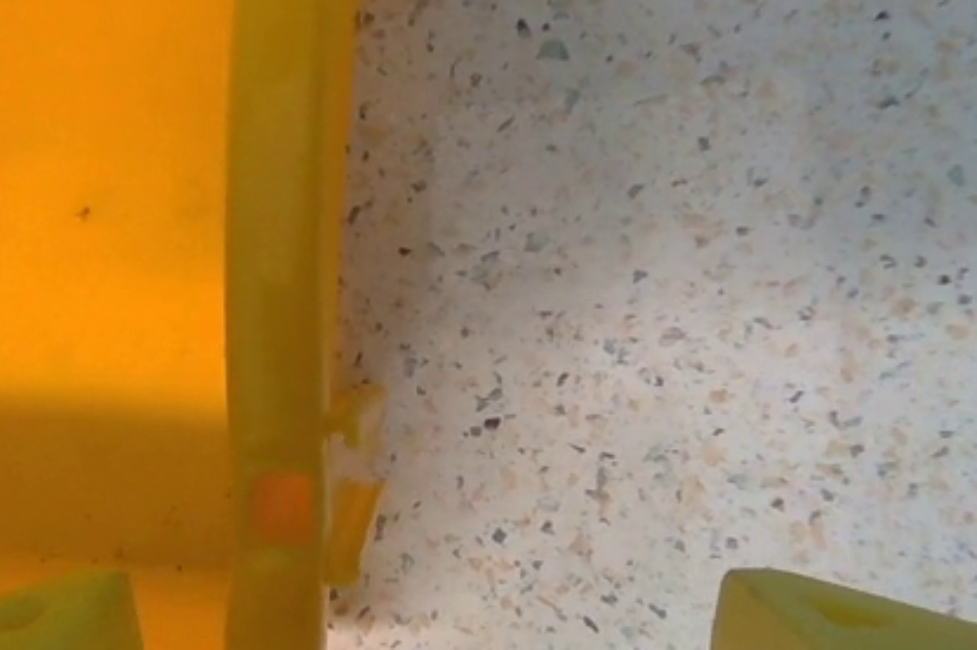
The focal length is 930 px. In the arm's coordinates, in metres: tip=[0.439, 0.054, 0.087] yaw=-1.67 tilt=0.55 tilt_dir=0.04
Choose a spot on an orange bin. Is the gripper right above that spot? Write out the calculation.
Orange bin: at (8, 170)
Where the gripper would land: (457, 496)
Error right in the image ≈ -0.085 m
Error up in the image ≈ 0.062 m
Image right, in the arm's axes = (cos(yaw), sin(yaw)) = (cos(-1.67), sin(-1.67)) = (-0.099, -0.995)
Image up, in the arm's axes = (-sin(yaw), cos(yaw)) = (0.995, -0.099)
Move = error right * image right + error up * image up = -0.085 * (-0.099, -0.995) + 0.062 * (0.995, -0.099) = (0.070, 0.078) m
Target = tip + move = (0.439, 0.054) + (0.070, 0.078) = (0.509, 0.132) m
Length of the move = sqrt(0.070^2 + 0.078^2) = 0.105 m
Lined up (within 0.02 m)? 0.105 >= 0.02, so no
